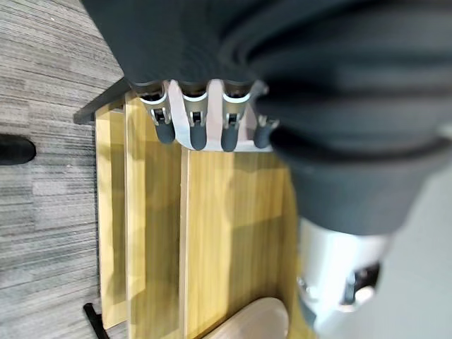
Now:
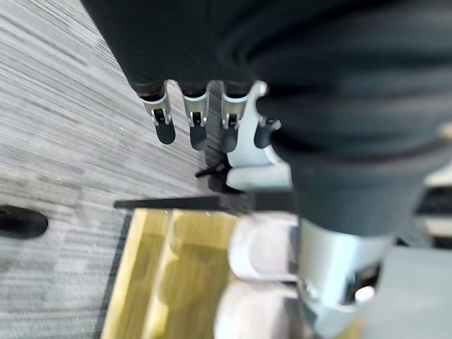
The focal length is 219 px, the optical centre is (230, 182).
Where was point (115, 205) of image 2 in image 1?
[75, 119]
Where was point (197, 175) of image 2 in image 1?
hidden
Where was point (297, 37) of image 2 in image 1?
on the gripper
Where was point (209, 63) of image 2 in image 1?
on the gripper
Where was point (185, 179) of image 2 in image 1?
hidden
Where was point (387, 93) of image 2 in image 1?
on the gripper
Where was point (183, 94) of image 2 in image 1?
on the gripper
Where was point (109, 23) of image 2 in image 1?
on the gripper
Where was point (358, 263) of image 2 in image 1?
on the gripper
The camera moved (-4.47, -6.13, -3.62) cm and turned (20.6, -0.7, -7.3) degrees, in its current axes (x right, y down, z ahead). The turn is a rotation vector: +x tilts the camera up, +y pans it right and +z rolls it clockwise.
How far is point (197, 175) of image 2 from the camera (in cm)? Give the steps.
Match in image 1: hidden, so can't triangulate
Depth: about 80.7 cm
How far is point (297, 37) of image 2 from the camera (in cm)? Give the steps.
Match in image 1: it moves with the camera, so can't triangulate
Depth: about 4.1 cm
